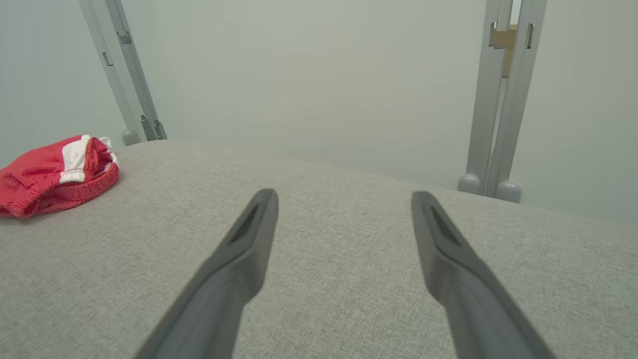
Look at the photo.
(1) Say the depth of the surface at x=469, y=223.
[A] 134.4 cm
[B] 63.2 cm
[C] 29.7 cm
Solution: [C]
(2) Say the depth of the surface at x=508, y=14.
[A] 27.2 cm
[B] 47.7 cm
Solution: [B]
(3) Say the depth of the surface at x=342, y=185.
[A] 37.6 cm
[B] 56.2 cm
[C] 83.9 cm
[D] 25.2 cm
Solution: [A]
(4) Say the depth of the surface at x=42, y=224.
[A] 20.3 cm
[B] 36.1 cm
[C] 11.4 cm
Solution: [B]
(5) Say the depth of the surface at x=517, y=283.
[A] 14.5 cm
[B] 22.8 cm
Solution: [B]
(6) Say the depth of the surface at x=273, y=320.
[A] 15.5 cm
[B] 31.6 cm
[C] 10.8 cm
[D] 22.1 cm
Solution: [D]
